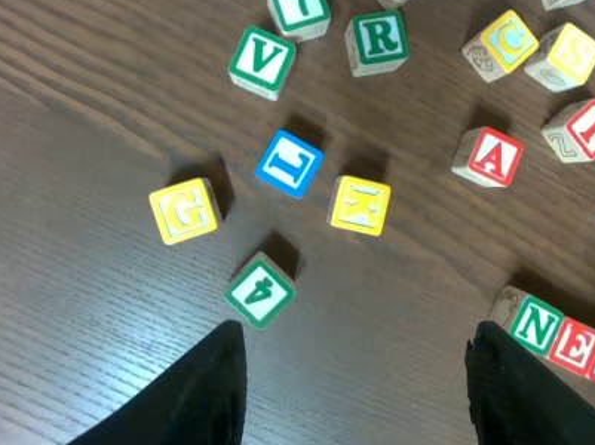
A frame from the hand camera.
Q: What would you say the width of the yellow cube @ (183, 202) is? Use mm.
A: 33 mm
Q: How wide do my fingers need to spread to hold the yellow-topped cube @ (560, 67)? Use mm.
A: 36 mm
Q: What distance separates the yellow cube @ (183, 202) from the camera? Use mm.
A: 264 mm
